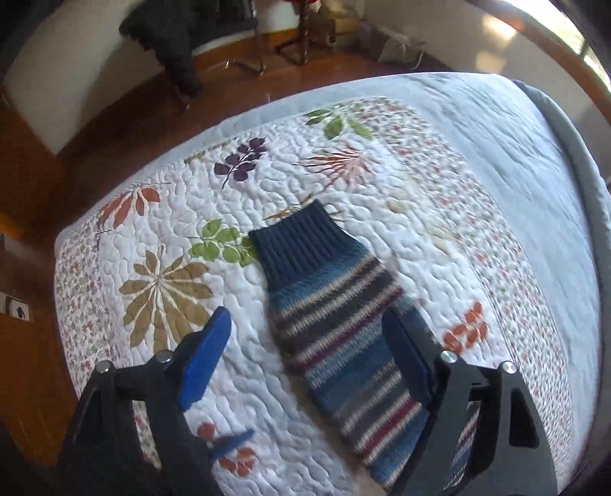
### How distant is the surface at (230, 280) from the surface at (497, 294)?
1. 14.8 inches 2. 56.7 inches 3. 23.1 inches 4. 36.2 inches
1

### What depth would a depth sensor at the camera report for the surface at (497, 294)?
1. 3.7 inches 2. 6.2 inches 3. 10.3 inches 4. 17.1 inches
3

### depth of the surface at (230, 280)
1. 10.0 inches 2. 18.1 inches 3. 5.5 inches
1

### Which is nearer to us in this shot, the surface at (239, 144) or the surface at (292, 347)?
1. the surface at (239, 144) 2. the surface at (292, 347)
2

### how far is the surface at (239, 144) from the surface at (462, 332) in real life
1. 59.7 inches 2. 113.6 inches 3. 16.5 inches 4. 31.4 inches
3

### How far is the surface at (462, 332) from where the picture was taken?
1. 20.4 inches 2. 4.3 inches 3. 9.3 inches 4. 2.0 inches
3

### how far is the surface at (292, 347) from the surface at (473, 144) in real life
1. 31.9 inches 2. 20.0 inches
2

### Which lies at the greater depth: the surface at (454, 84) or the surface at (473, 144)?
1. the surface at (454, 84) 2. the surface at (473, 144)
1

